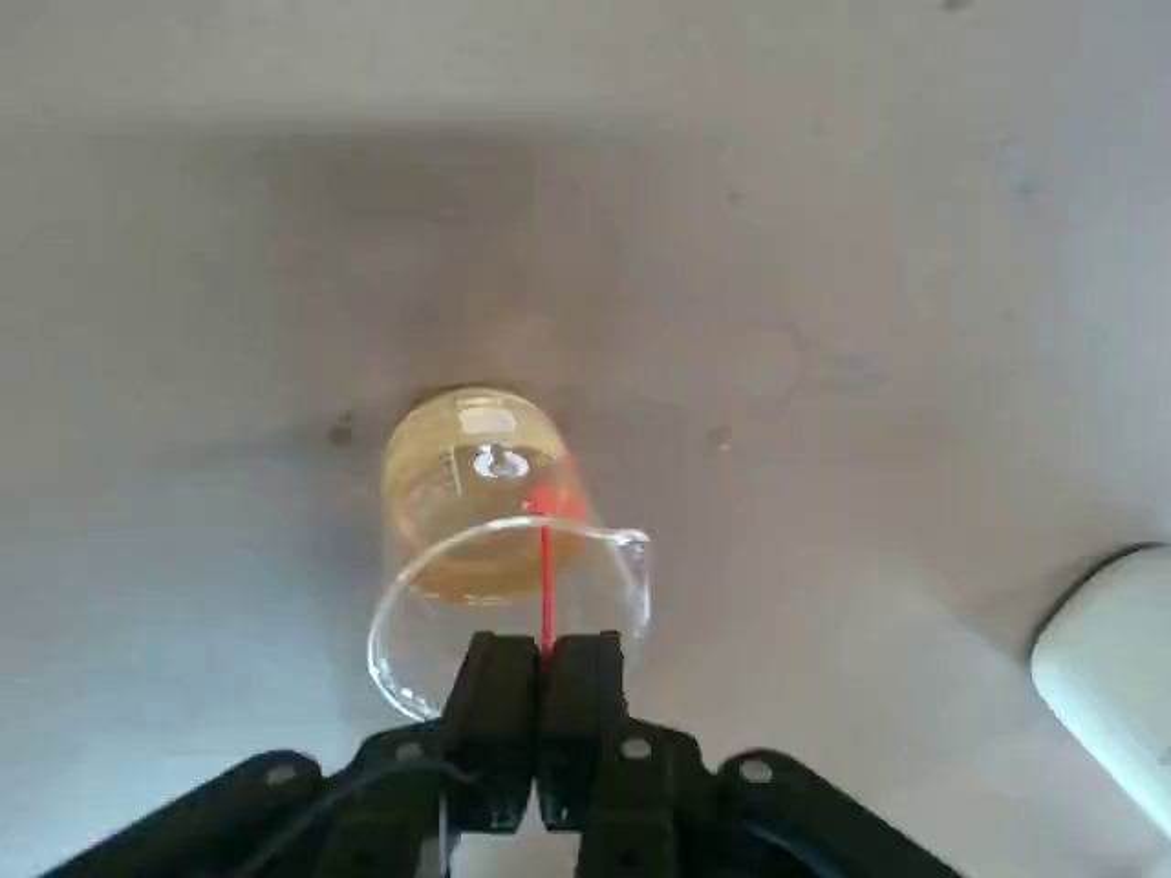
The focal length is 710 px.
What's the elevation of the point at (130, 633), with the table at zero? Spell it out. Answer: Zero millimetres
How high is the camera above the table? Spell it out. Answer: Two hundred thirty-eight millimetres
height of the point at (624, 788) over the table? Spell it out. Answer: One hundred eighty-five millimetres
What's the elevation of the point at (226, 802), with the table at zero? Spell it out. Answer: One hundred seventy-six millimetres
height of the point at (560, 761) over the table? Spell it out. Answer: One hundred seventy-two millimetres
